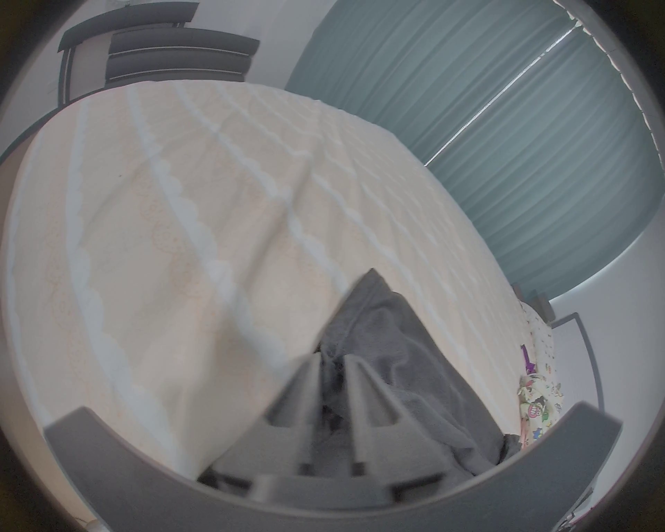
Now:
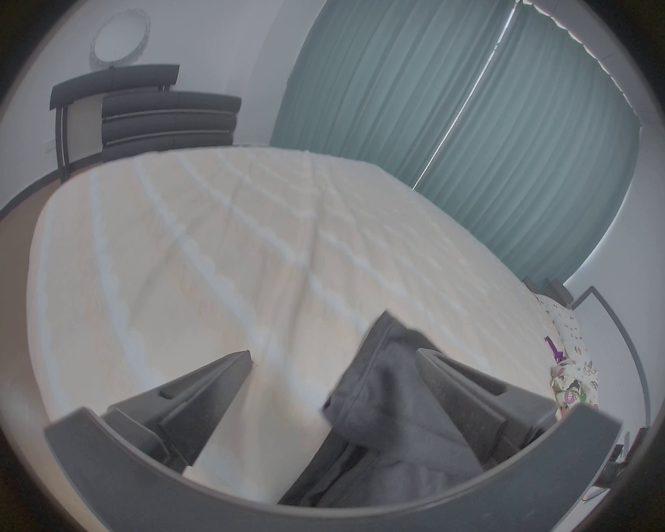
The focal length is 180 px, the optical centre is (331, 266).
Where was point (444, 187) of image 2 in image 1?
[455, 174]
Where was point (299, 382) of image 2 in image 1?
[251, 331]
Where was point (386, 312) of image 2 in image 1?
[372, 271]
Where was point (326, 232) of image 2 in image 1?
[319, 176]
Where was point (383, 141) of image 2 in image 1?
[403, 111]
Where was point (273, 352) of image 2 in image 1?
[226, 290]
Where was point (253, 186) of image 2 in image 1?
[249, 119]
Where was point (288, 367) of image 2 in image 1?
[241, 311]
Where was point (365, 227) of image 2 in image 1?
[365, 182]
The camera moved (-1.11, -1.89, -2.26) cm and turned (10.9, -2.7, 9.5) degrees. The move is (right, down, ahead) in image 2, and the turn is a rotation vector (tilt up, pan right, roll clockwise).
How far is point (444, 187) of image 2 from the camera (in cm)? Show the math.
Match in image 1: (455, 174)
Lens distortion: too large to triangulate
Depth by eye ≈ 120.0 cm
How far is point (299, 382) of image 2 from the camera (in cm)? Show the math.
Match in image 1: (251, 331)
Lens distortion: too large to triangulate
Depth by eye ≈ 10.7 cm
